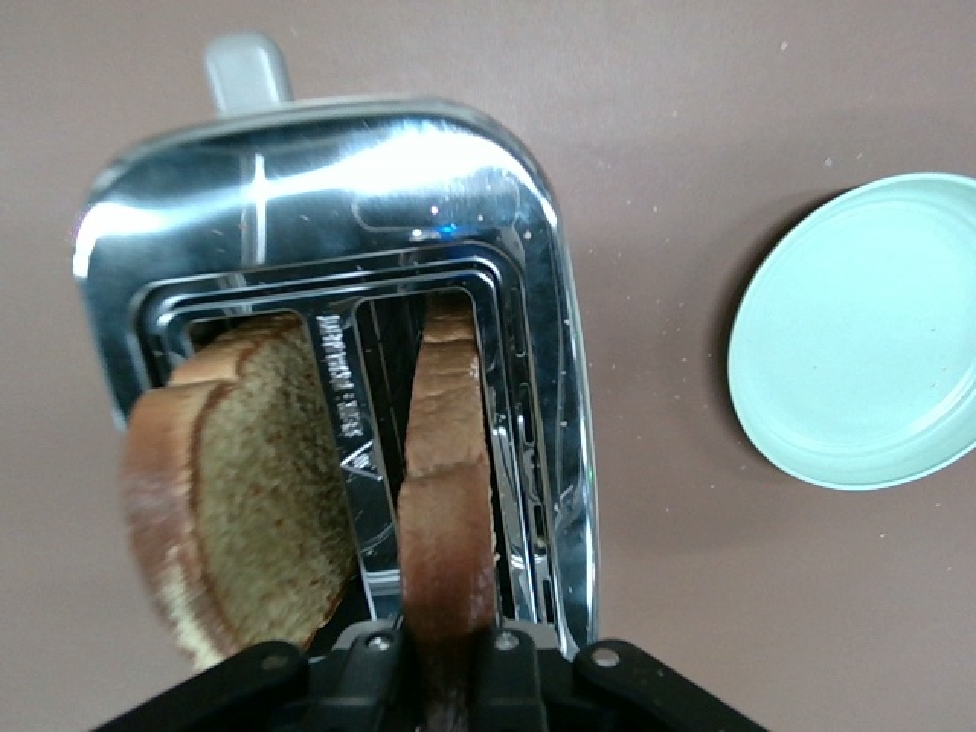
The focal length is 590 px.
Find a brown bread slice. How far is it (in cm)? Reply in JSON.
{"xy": [446, 488], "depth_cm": 12.4}
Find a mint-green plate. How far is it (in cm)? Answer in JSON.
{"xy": [854, 337], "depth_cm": 37.3}
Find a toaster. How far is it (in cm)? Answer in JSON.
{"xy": [337, 183], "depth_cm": 16.3}
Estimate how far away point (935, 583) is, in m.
0.443
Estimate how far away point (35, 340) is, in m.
0.359
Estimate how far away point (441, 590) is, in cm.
11.8
